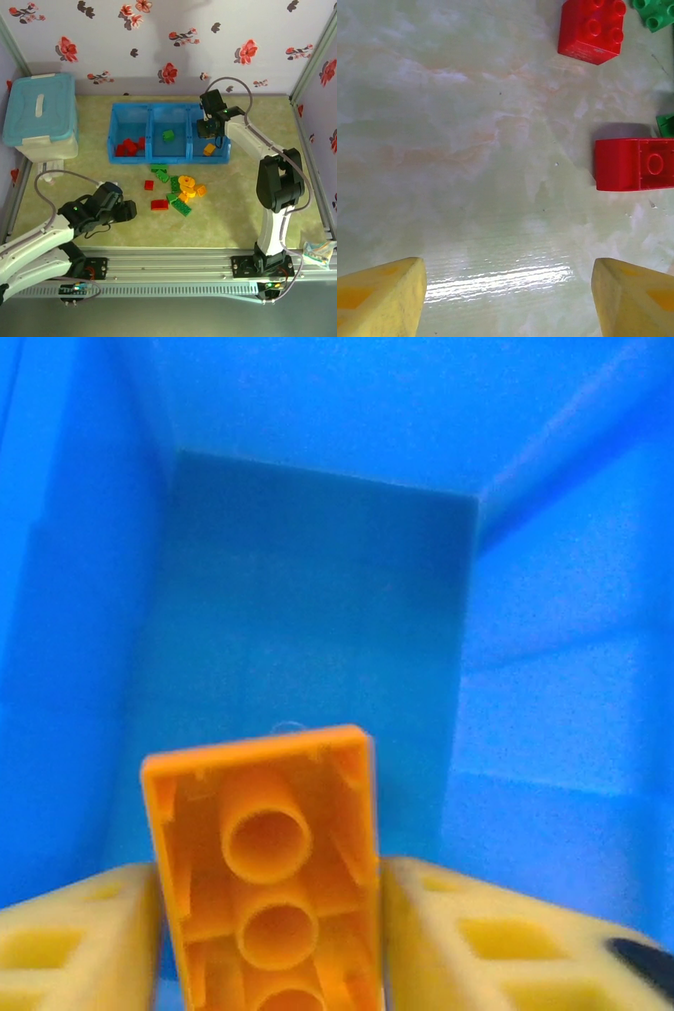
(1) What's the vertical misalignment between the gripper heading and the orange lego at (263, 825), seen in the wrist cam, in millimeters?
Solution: up: 17 millimetres
